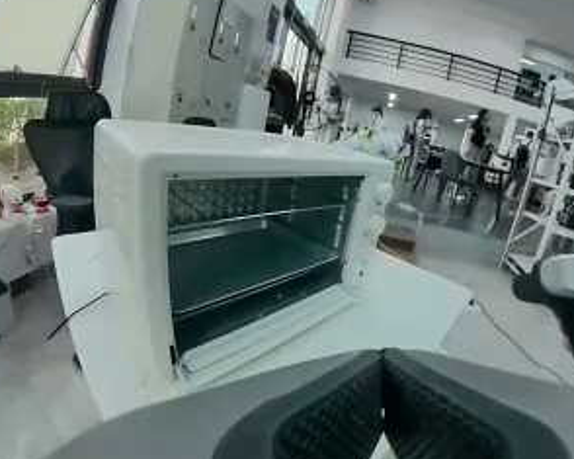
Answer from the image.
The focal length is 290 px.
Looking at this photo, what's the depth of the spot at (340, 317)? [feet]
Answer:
That's 1.7 feet.
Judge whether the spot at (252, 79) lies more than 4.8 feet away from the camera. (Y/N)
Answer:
Y.
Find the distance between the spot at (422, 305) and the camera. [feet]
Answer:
Maybe 1.8 feet.
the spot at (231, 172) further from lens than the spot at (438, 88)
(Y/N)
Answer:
N.
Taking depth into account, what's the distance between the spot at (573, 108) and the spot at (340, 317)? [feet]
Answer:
10.3 feet
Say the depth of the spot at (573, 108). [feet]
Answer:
The spot at (573, 108) sits about 5.9 feet away.
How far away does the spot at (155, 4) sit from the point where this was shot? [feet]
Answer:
Looks like 5.4 feet.
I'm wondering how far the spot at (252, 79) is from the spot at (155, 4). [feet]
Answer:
~6.1 feet
